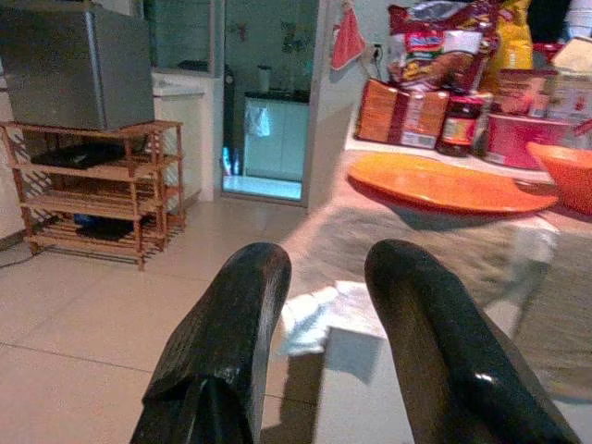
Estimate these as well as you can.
Prompt: Give the depth of the snack packets at (435, 42) relative to the camera. Give it in centimeters.
Response: I'd estimate 67.4 cm.

Prompt: Report the depth value at the spot at (433, 148). Give it in centimeters.
Response: It's 73.1 cm away.

Prompt: how far behind the cloth-covered table at (444, 250), depth-wise, is the orange plate at (450, 184)? Give it in centimeters.
Response: 10.6 cm farther.

Prompt: distance camera the spot at (545, 107)
Give it in centimeters.
Response: It's about 62.4 cm away.

